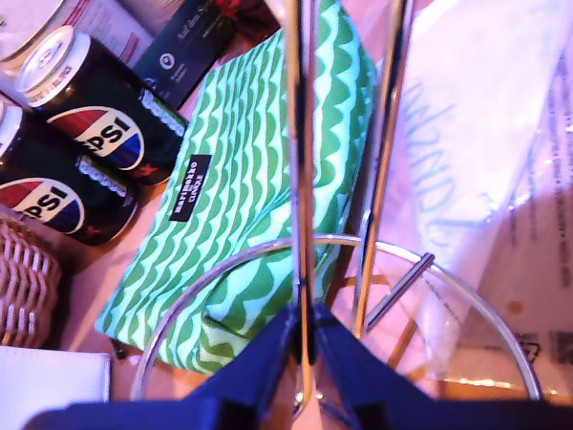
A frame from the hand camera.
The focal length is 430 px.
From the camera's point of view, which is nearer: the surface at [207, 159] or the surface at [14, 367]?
the surface at [14, 367]
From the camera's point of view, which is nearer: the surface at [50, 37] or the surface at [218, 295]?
the surface at [218, 295]
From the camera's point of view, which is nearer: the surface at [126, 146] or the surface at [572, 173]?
the surface at [572, 173]
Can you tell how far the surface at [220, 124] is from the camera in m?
0.314 meters
